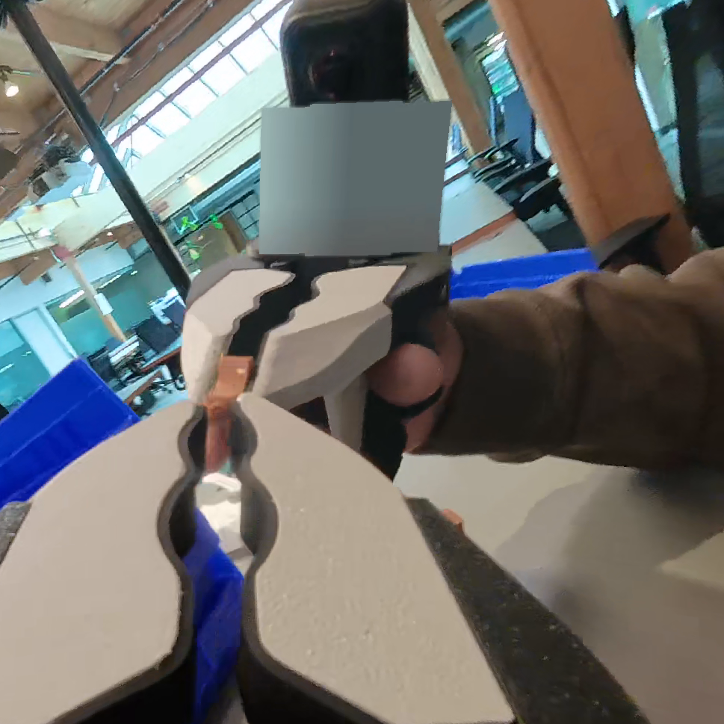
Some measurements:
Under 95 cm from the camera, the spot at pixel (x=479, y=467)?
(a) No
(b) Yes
(b)
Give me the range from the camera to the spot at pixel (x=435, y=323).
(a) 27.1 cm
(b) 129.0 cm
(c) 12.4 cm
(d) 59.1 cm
(a)
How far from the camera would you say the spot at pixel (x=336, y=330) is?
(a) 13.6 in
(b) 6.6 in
(b)
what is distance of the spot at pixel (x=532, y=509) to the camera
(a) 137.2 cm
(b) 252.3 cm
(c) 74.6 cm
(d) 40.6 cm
(d)
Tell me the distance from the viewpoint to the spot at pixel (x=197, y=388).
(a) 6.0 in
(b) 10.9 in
(a)
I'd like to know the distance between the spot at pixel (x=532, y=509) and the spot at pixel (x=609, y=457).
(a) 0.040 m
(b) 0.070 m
(b)
